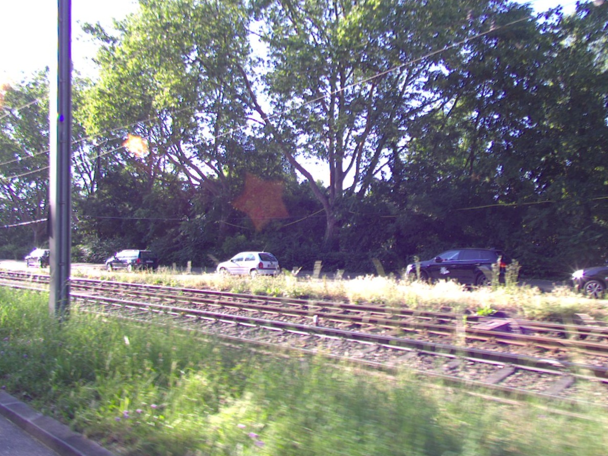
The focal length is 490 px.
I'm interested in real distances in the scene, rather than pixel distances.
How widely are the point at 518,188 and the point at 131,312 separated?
65.8ft

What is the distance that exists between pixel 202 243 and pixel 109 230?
13.0 m

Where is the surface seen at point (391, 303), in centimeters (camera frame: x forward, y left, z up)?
(1181, -212, -178)

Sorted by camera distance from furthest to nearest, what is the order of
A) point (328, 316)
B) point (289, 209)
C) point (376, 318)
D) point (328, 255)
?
1. point (289, 209)
2. point (328, 255)
3. point (376, 318)
4. point (328, 316)

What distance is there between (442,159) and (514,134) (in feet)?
14.9

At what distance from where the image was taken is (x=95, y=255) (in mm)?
45891

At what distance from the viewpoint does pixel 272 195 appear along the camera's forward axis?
3386 centimetres

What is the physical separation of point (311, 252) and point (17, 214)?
51.9m

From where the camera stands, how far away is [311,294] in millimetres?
13885

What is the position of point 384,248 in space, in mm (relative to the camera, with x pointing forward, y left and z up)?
(27020, -4487, -1086)

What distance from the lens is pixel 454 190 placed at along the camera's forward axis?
76.2 ft

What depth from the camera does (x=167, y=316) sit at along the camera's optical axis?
11011mm

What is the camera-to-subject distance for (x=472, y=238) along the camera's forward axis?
24.3 metres

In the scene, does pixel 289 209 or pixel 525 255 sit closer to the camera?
pixel 525 255

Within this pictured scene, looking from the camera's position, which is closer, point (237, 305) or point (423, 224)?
point (237, 305)

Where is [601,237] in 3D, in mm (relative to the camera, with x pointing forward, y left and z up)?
(19675, -12171, -391)

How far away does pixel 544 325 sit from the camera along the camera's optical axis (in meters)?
8.55

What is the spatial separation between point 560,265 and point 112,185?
36.9 meters

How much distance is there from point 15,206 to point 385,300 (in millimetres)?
58420

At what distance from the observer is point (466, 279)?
712 inches

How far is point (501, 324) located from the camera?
8.81 m

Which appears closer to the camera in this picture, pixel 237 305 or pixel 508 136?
pixel 237 305

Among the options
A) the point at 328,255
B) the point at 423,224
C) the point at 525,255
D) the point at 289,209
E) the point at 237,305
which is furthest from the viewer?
the point at 289,209
